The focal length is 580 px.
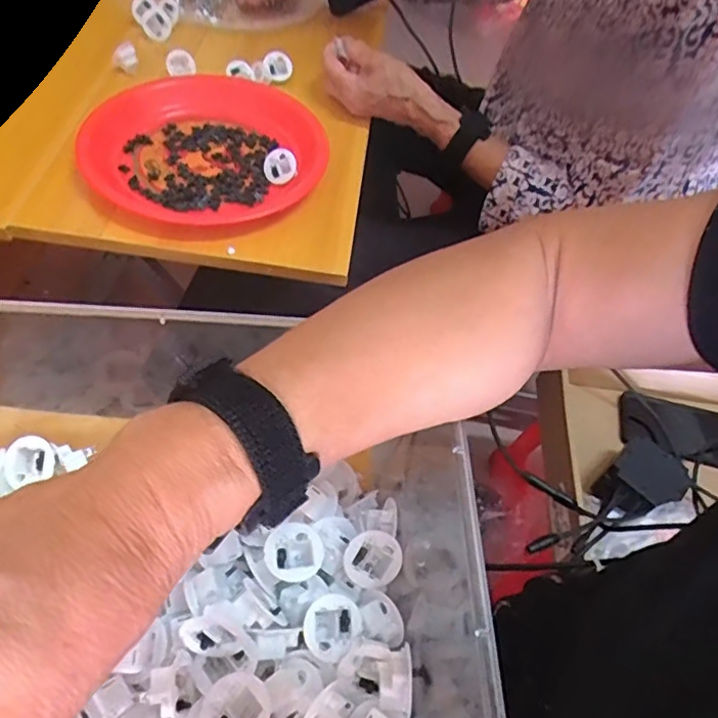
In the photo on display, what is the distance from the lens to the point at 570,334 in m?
0.27

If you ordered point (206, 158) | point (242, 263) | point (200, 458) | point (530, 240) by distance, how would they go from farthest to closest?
point (206, 158)
point (242, 263)
point (530, 240)
point (200, 458)

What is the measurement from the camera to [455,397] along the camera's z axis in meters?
0.25

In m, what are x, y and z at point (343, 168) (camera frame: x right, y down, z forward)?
(-0.016, -0.194, 0.592)

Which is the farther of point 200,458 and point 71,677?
point 200,458

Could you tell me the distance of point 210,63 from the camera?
69.1 centimetres

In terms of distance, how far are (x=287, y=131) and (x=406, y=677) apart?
1.743 feet

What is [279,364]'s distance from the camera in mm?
216

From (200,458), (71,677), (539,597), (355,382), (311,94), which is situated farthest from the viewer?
(311,94)

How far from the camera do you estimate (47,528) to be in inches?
6.37

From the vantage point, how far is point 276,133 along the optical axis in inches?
24.75

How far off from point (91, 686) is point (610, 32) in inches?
24.60

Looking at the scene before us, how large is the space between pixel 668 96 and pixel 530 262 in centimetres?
36.4

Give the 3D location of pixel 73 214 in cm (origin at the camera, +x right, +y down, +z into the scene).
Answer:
(-25.9, -13.1, 52.7)

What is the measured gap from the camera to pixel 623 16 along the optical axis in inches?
19.92

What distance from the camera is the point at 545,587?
457mm

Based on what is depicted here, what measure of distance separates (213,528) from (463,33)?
0.98 metres

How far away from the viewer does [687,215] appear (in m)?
0.23

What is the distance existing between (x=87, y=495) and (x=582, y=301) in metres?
0.21

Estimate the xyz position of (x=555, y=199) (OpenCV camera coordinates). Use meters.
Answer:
(0.199, -0.161, 0.590)

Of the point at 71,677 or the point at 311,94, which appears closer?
the point at 71,677

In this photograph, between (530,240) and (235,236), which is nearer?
(530,240)

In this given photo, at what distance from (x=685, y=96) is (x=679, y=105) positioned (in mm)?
18
